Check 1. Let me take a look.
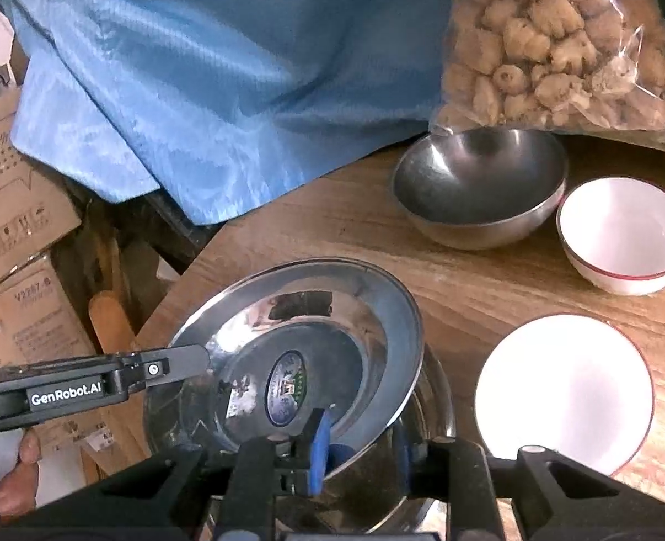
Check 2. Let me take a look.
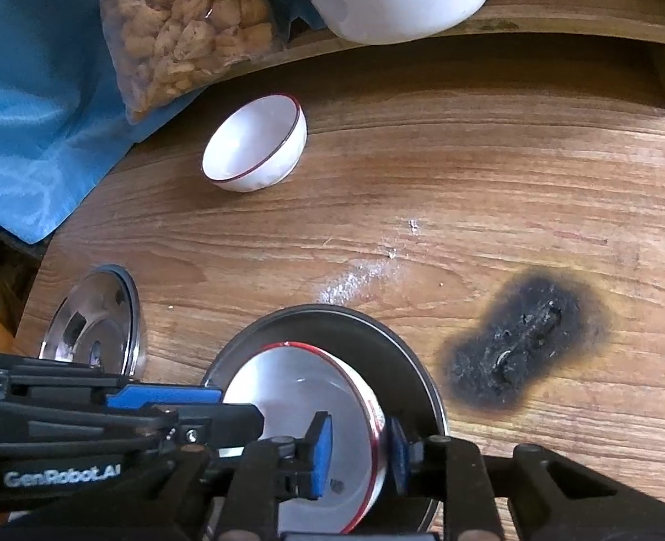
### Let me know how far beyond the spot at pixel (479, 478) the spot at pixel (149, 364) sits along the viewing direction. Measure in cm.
21.8

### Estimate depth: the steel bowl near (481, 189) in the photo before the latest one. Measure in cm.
27.7

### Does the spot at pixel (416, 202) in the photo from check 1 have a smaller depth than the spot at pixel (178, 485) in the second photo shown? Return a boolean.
False

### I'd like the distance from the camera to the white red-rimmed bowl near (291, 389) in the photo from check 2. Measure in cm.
15.6

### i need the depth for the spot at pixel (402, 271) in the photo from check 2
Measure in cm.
22.7

